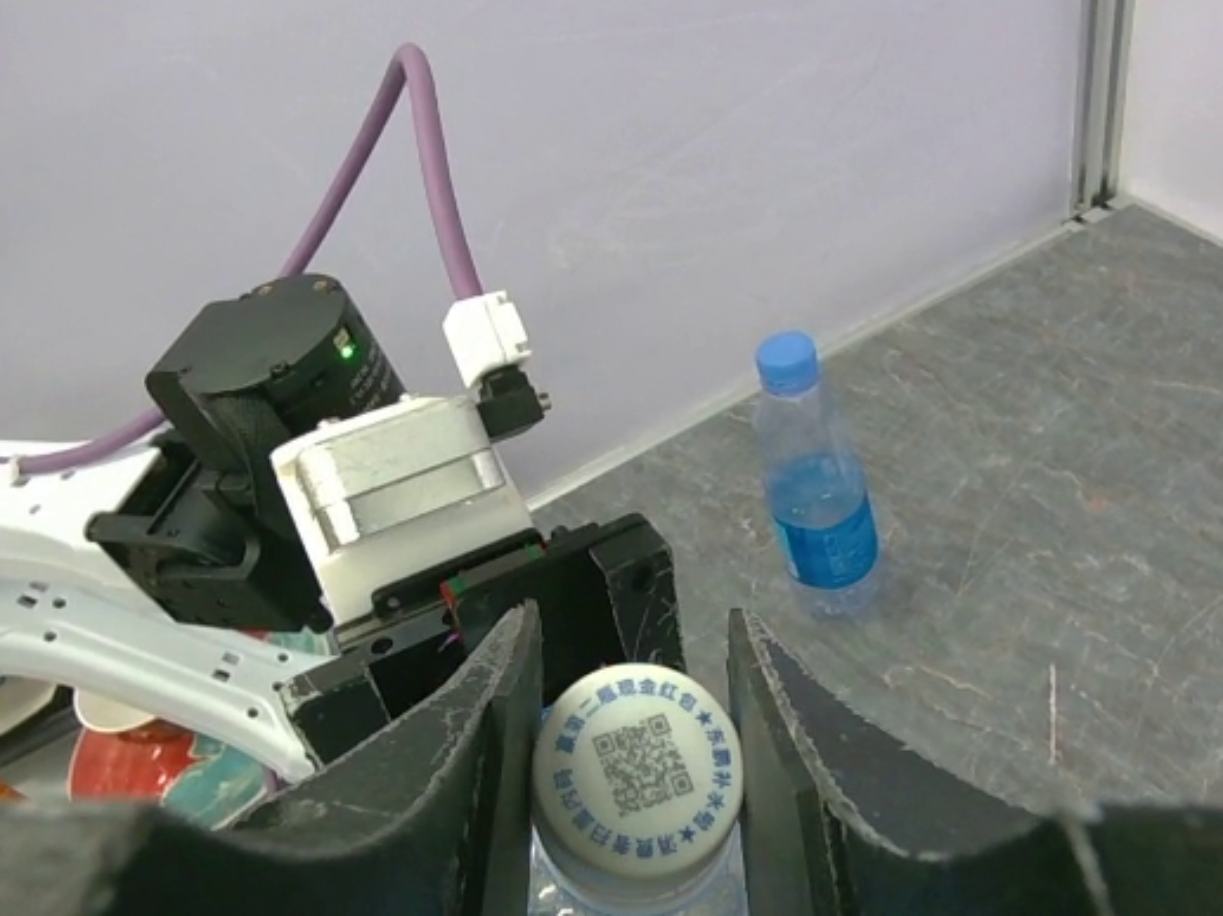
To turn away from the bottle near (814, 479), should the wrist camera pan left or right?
Left
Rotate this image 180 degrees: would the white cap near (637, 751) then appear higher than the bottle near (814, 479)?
Yes
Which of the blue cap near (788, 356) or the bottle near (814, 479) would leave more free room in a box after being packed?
The blue cap
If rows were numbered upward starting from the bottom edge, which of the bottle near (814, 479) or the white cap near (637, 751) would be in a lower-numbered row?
The white cap
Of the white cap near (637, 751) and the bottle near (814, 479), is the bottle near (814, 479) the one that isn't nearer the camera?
Yes
